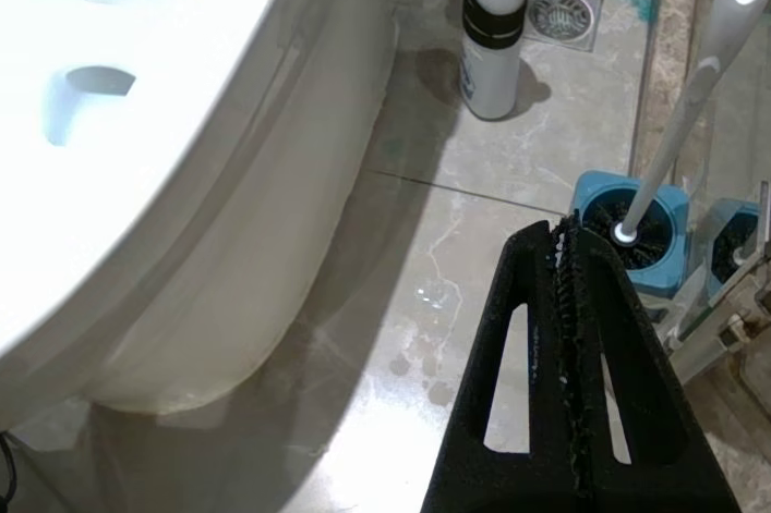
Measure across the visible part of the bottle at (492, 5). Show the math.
Real size: about 6.1 cm
Edge pixels: (463, 1), (524, 10)
Size in pixels = sqrt((524 - 463)^2 + (10 - 1)^2) = 62 px
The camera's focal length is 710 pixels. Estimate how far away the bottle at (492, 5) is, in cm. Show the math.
Depth = focal length * real size / size in pixels = 710 * 6.1 / 62 = 69.9 cm
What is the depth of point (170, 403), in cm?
68.9
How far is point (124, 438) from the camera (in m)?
0.707
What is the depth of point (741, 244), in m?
0.472
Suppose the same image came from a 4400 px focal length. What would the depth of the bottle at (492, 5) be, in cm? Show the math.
Depth = focal length * real size / size in pixels = 4400 * 6.1 / 62 = 432.9 cm
